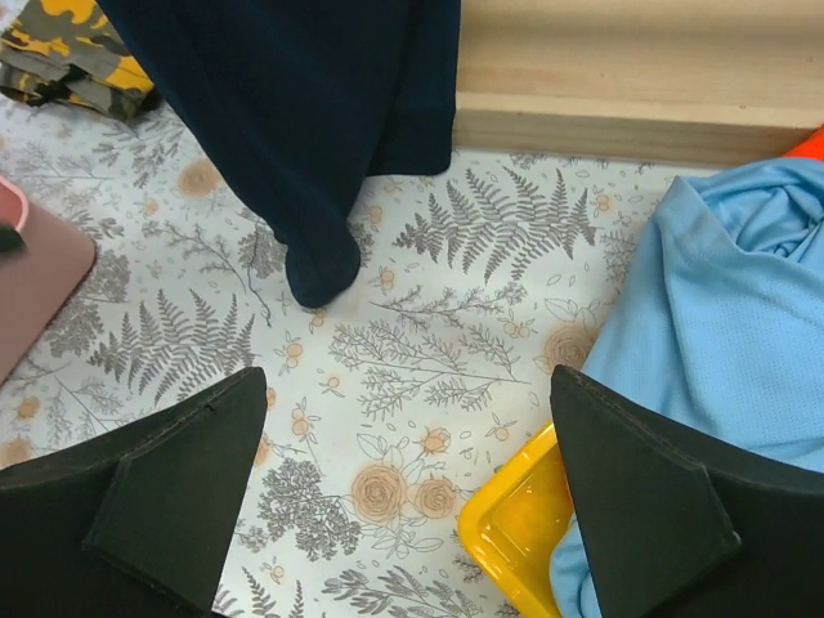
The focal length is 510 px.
Along the approach axis only, how far from the fingertips to the fabric at (x=711, y=340)? Answer: 0.076 metres
Is the fabric at (x=711, y=340) sitting left or right of the fingertips? Answer: Right
